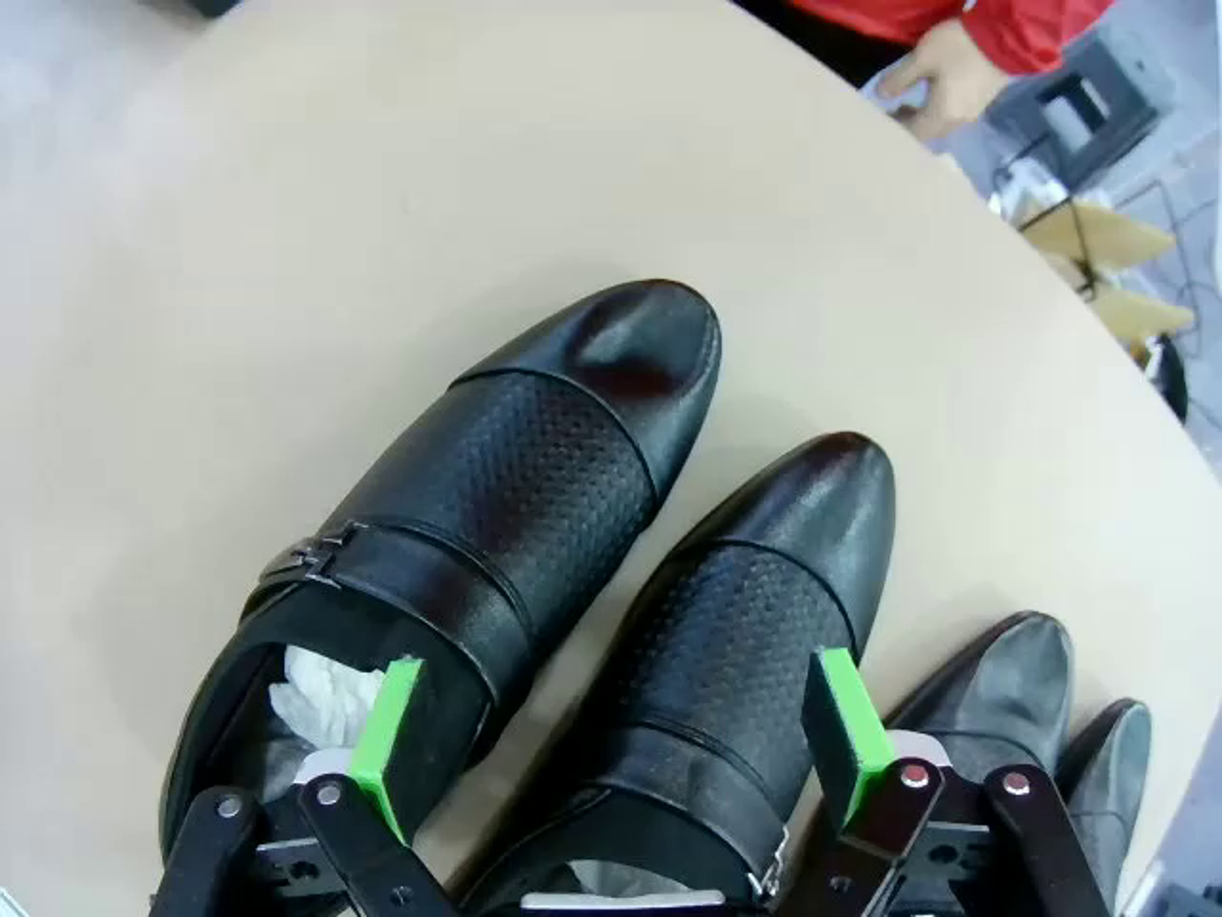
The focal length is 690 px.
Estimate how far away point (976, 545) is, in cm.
28.9
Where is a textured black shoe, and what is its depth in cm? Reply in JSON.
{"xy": [478, 539], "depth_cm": 18.9}
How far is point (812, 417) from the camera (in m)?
0.285
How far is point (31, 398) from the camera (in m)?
0.230
